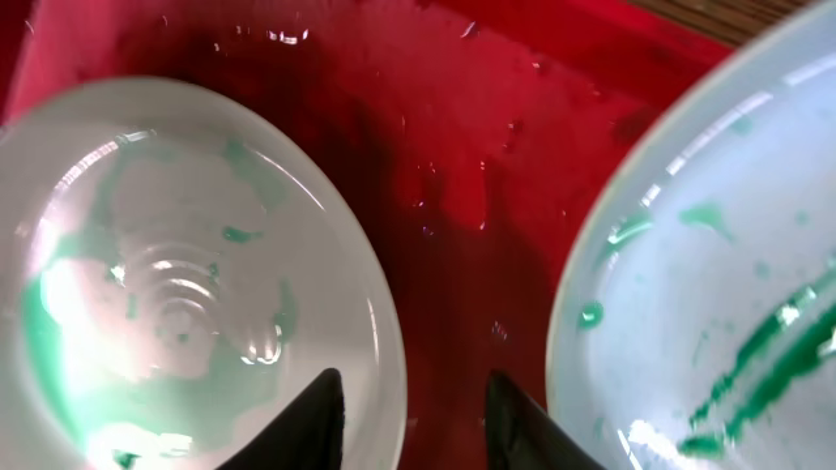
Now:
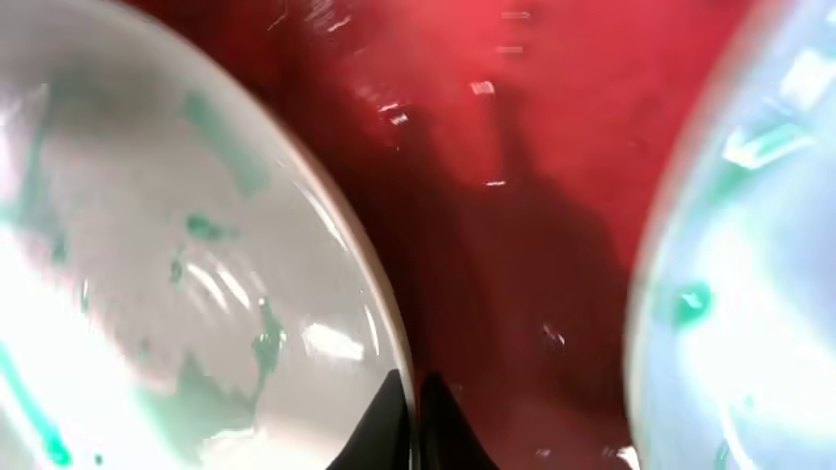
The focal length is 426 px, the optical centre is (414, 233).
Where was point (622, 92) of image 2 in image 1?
[564, 182]
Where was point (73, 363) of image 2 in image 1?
[106, 311]
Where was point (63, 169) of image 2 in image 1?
[161, 155]
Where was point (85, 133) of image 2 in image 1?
[190, 134]
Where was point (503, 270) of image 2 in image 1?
[475, 282]
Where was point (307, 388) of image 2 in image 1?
[314, 352]
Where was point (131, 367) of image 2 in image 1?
[162, 320]
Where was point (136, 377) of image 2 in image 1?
[164, 329]
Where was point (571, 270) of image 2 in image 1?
[519, 288]
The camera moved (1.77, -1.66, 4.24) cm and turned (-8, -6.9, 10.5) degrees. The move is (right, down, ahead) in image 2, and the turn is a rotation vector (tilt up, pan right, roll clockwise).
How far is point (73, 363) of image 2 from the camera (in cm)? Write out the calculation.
In image 1: (106, 311)
Lens distortion: small
Without the rotation = (106, 311) rotated by (8, 6.9, -10.5) degrees = (196, 293)
Shift in x = 196 − 73 = 123 px
Pixels from centre = 196 − 414 = -218 px
Depth = (focal length × move right − pixels from centre × move ahead) ÷ shift = (426 × 1.77 − (-218) × 4.24) ÷ 123 = (754.02 − (-924.32)) ÷ 123 = 1678.34 ÷ 123 = 13.6 cm
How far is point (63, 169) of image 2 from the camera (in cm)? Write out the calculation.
In image 1: (161, 155)
Lens distortion: small
Without the rotation = (161, 155) rotated by (8, 6.9, -10.5) degrees = (206, 141)
Shift in x = 206 − 63 = 143 px
Pixels from centre = 206 − 414 = -208 px
Depth = (focal length × move right − pixels from centre × move ahead) ÷ shift = (426 × 1.77 − (-208) × 4.24) ÷ 143 = (754.02 − (-881.92)) ÷ 143 = 1635.94 ÷ 143 = 11.4 cm
